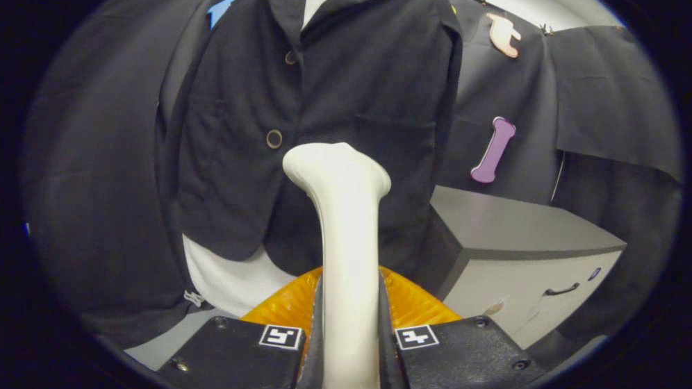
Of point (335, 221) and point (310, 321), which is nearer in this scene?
point (310, 321)

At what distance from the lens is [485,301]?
0.708 feet

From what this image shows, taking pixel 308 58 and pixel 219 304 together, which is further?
pixel 219 304

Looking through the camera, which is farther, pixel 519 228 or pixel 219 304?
pixel 219 304

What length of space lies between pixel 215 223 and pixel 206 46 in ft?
1.03

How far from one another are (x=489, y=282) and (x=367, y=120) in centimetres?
26.6

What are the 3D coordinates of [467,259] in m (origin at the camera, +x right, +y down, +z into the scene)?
(0.125, 0.080, 0.199)

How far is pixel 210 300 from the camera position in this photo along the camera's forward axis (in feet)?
0.99

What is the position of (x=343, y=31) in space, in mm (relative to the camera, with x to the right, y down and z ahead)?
(-6, -242, 216)

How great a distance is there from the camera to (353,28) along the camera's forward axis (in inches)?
8.42

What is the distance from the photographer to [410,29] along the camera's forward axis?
0.704 ft

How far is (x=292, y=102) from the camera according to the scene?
24.2 centimetres

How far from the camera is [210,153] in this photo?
0.849 feet

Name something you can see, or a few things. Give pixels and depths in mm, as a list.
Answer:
- white garment [231,280]: 278 mm
- black jacket [349,85]: 235 mm
- grey cabinet [515,239]: 214 mm
- cream garment steamer [342,204]: 132 mm

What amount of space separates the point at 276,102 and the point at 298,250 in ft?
0.69

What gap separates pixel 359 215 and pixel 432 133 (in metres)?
0.18

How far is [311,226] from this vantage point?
0.27 metres

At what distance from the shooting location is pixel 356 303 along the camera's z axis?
3.97 inches
